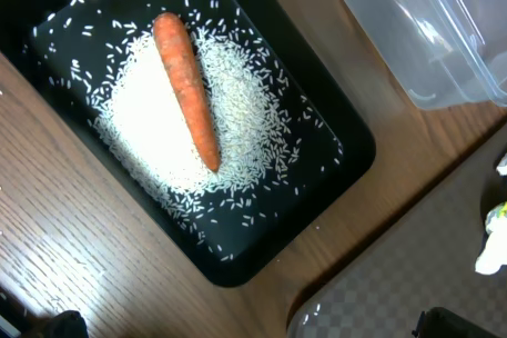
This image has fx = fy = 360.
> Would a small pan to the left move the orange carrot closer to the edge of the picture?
No.
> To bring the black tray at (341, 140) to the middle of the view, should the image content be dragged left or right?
Left.
